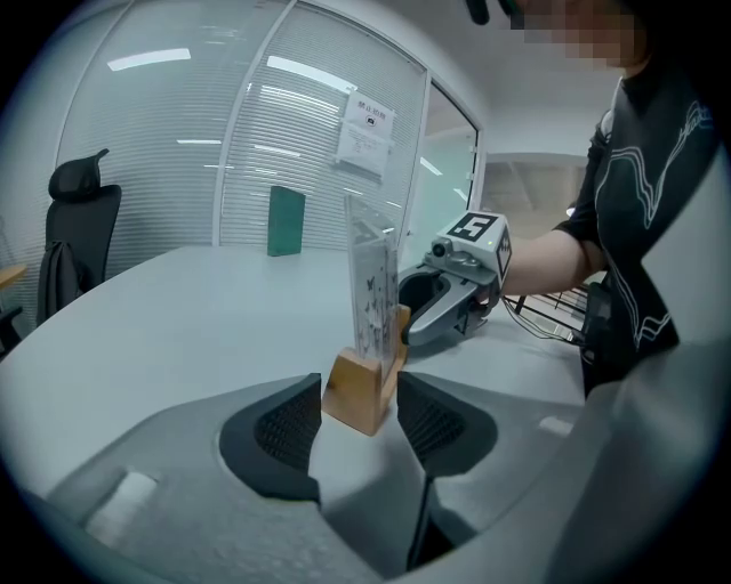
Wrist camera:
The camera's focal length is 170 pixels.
Between pixel (392, 202) and pixel (262, 350), what's the distance? (in centimetres) Leave out the unit. -> 114.4
Work out which of pixel (444, 300) and pixel (409, 137) is closer to the camera. -> pixel (444, 300)
Can you tell how far pixel (496, 275) is from the camera? (in centimetres) Leave out the unit. -> 16.9
Pixel (342, 379) is how far from the camera? (in centimetres) Leave out the unit. -> 10.6
Tell me which of pixel (392, 202) and pixel (262, 350) sits nearer to the lens. -> pixel (262, 350)
what's the real distance pixel (286, 215) to pixel (409, 137)
(in centimetres) Leave out the unit. -> 105.0
How distant is pixel (444, 300) from pixel (496, 275)? (in centimetres) Leave out the unit. -> 7.3
